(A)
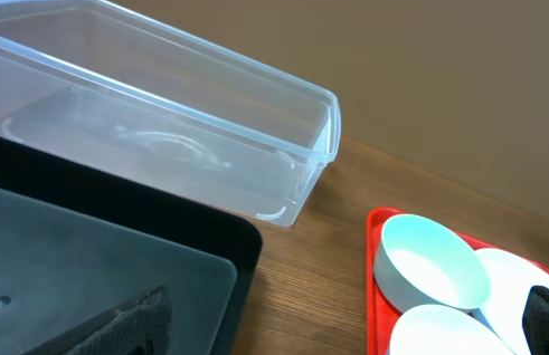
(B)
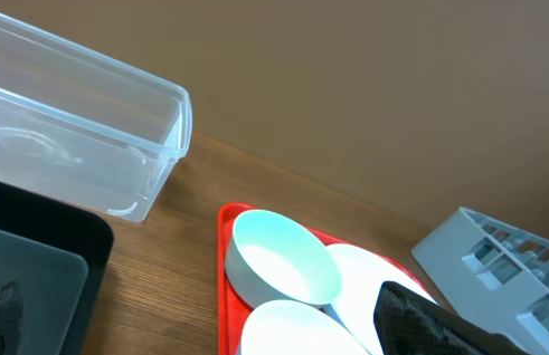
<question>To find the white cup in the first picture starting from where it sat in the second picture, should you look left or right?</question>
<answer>right</answer>
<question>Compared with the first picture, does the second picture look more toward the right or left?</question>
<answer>right</answer>
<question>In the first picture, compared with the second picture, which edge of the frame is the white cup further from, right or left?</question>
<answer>left</answer>
